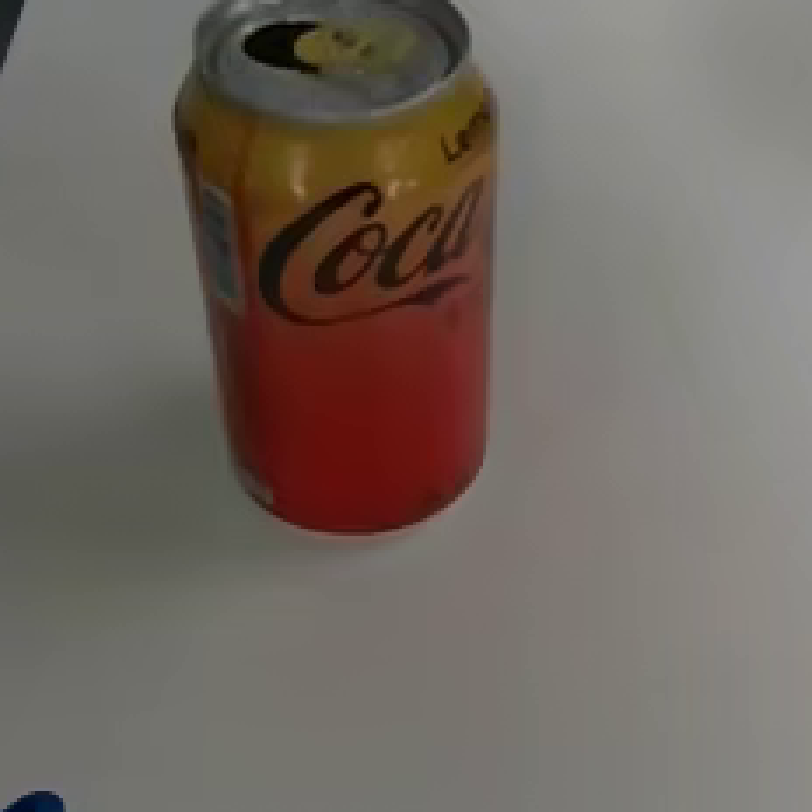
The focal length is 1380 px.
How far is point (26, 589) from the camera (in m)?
0.319
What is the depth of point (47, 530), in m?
0.332
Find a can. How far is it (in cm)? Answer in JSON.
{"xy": [341, 173], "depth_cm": 26.0}
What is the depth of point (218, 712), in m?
0.301
